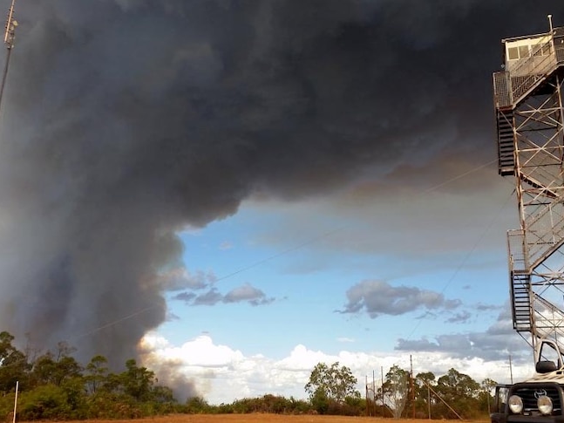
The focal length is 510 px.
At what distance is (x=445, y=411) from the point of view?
32.4 m

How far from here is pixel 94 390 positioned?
36593 millimetres

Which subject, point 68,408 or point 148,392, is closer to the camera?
point 68,408

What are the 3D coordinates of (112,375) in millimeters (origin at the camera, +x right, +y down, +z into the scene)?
(-12608, 12191, 38762)

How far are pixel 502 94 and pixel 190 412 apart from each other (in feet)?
95.1

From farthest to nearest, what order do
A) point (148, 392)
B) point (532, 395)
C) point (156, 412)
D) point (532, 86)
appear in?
point (148, 392) > point (156, 412) > point (532, 86) > point (532, 395)

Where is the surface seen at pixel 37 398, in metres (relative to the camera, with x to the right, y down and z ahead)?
(-12.73, 9.72, 27.30)

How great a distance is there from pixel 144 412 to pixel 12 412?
8686mm

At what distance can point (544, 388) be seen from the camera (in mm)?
7607

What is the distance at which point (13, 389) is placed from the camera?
35.1 meters

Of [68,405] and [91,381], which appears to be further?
[91,381]

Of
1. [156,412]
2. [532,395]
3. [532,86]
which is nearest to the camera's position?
[532,395]

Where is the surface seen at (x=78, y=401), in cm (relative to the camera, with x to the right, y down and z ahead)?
(-1132, 1062, 2919)

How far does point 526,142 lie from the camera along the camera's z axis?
28.2 metres

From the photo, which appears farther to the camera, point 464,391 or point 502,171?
point 464,391

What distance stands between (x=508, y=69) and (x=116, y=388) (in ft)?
113

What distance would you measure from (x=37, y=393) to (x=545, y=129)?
3101cm

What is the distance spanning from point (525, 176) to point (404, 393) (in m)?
14.1

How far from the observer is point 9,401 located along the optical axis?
26.7m

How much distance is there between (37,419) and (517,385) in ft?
86.2

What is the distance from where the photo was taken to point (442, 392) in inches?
1535

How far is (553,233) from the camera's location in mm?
26230

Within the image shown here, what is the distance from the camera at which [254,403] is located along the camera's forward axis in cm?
3868
